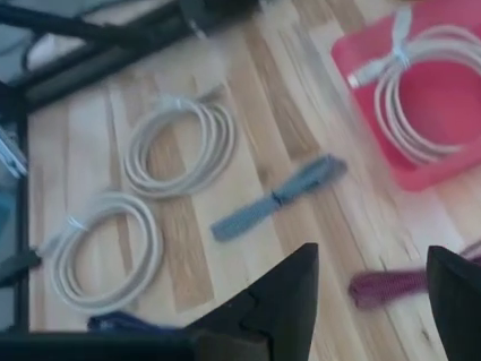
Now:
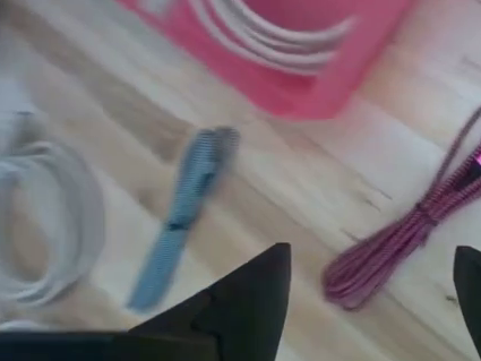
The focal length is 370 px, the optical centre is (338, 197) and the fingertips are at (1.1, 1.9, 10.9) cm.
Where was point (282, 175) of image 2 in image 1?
[360, 206]
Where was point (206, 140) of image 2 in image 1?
[327, 163]
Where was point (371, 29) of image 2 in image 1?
[464, 159]
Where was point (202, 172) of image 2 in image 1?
[313, 179]
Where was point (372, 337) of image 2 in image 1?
[361, 332]
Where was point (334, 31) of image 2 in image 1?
[445, 148]
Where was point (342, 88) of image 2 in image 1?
[429, 180]
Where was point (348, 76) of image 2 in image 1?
[436, 176]
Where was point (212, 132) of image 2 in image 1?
[333, 160]
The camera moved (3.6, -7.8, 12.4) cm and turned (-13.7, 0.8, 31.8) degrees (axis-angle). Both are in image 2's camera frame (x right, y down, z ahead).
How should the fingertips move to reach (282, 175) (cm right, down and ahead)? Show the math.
Same point in image 1: (360, 206)
Lens distortion: small
With the camera's turn undone = (360, 206) rotated by (13.7, -0.8, -31.8) degrees = (333, 109)
Shift in y = 109 - 175 = -66 px
Pixels from centre = 109 - 197 = -88 px
Depth = (focal length × move down - pixels from centre × move ahead) / shift = (370 × (-7.8) - (-88) × 12.4) / (-66) = (-2886 - (-1091.2)) / (-66) = -1794.8 / (-66) = 27.2 cm
Right of the camera = (x - centre x) × depth / focal length = (282 - 338) × 27.2 / 370 = -4.1 cm
Down from the camera = (y - centre y) × depth / focal length = (175 - 197) × 27.2 / 370 = -1.6 cm
Offset = (right, down, depth) - fingertips = (-4.1, -1.6, 27.2) - (1.1, 1.9, 10.9) = (-5.2, -3.5, 16.3) cm
Would the fingertips close on that exact spot? no
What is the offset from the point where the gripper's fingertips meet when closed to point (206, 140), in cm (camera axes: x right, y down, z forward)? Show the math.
Same point in image 1: (327, 163)
Lens distortion: small
With the camera's turn undone = (327, 163) rotated by (13.7, -0.8, -31.8) degrees = (280, 88)
Shift in x = 280 - 206 = 74 px
Pixels from centre = 280 - 338 = -58 px
Depth = (focal length × move right - pixels from centre × move ahead) / shift = (370 × 3.6 - (-58) × 12.4) / 74 = (1332 - (-719.2)) / 74 = 2051.2 / 74 = 27.7 cm
Right of the camera = (x - centre x) × depth / focal length = (206 - 338) × 27.7 / 370 = -9.9 cm
Down from the camera = (y - centre y) × depth / focal length = (140 - 197) × 27.7 / 370 = -4.3 cm
Offset = (right, down, depth) - fingertips = (-9.9, -4.3, 27.7) - (1.1, 1.9, 10.9) = (-11.0, -6.2, 16.8) cm
Would the fingertips close on that exact spot? no
